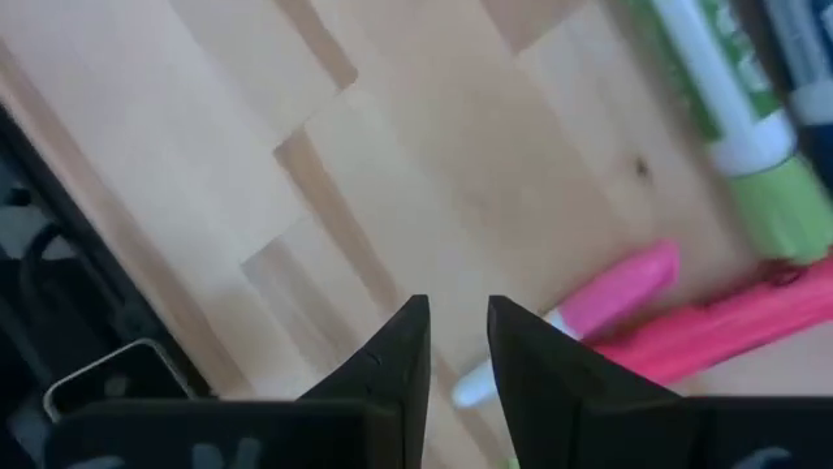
the location of the green-and-white marker at pixel <700, 43> relative to the pink-capped marker at pixel <605, 300>, in camera left/right, up/down, forward/back: 0.3 inches right, 2.6 inches up and 1.2 inches back
The vertical direction in the picture that takes the pink marker at pixel <698, 336> to the green-and-white marker at pixel <700, 43> is up.
Relative to the gripper, the pink marker at pixel <698, 336> is on the right.
